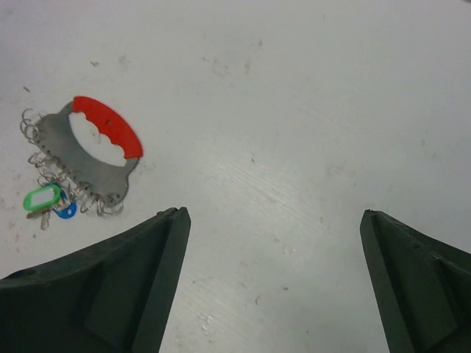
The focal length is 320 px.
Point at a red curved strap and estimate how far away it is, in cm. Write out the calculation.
Location: (112, 126)
Edges: (102, 133), (119, 115)
Size in pixels = √((119 - 102)² + (133 - 115)²) = 25 px
Real size ≈ 2.8 cm
Distance = focal length × real size / size in pixels = 320 × 2.8 / 25 = 35.8 cm
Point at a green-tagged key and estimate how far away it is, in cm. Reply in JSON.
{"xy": [43, 198], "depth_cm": 35.4}
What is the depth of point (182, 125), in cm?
35.4
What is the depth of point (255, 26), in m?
0.370
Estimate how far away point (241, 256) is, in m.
0.315
